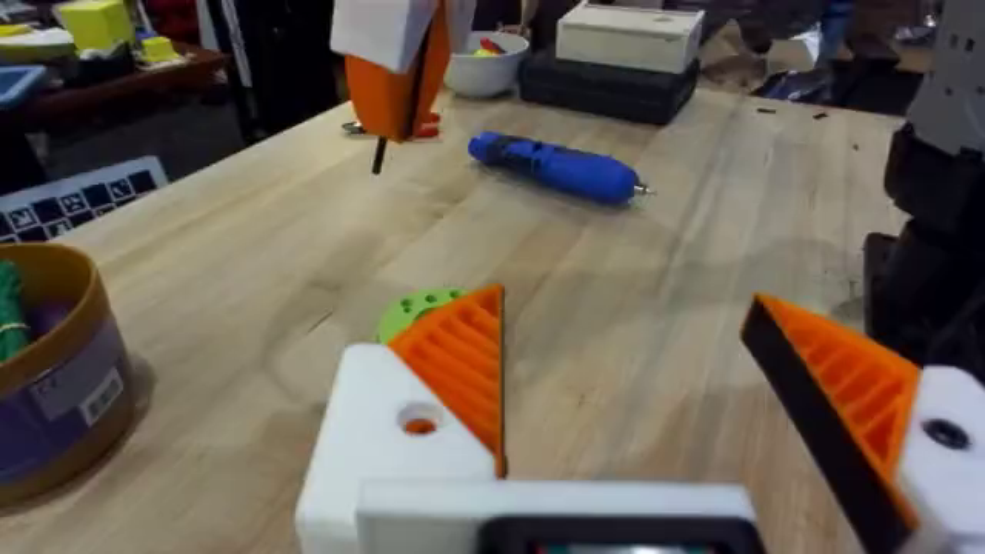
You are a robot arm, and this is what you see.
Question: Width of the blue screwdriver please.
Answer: Somewhere near 1.9 in.

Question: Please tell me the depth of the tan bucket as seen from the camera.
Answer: I'd estimate 12.0 in.

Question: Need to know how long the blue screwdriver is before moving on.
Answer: around 8.5 in

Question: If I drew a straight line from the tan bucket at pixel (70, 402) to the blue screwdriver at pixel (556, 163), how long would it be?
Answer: Somewhere around 18.2 in.

